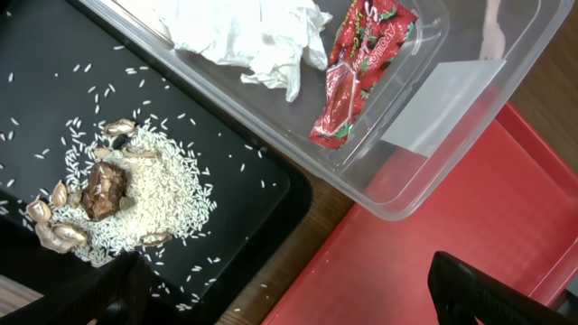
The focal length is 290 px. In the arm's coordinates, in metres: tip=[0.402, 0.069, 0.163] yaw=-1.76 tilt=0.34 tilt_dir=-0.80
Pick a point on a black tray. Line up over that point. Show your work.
Black tray: pixel (244, 181)
Spot straight below the gripper: (247, 165)
Offset right in the picture ~ -0.003 m
Offset up in the picture ~ -0.015 m
Picture right, in the arm's axes = (cos(yaw), sin(yaw)) = (cos(-1.76), sin(-1.76)) = (-0.188, -0.982)
Picture up, in the arm's axes = (-sin(yaw), cos(yaw)) = (0.982, -0.188)
Move = offset right * picture right + offset up * picture up = -0.003 * (-0.188, -0.982) + (-0.015) * (0.982, -0.188) = (-0.014, 0.006) m
Target = tip + move = (0.402, 0.069) + (-0.014, 0.006) = (0.388, 0.075) m
Distance to move = sqrt((-0.014)**2 + 0.006**2) = 0.015 m
Lined up before moving (within 0.02 m)? 0.015 < 0.02, so yes
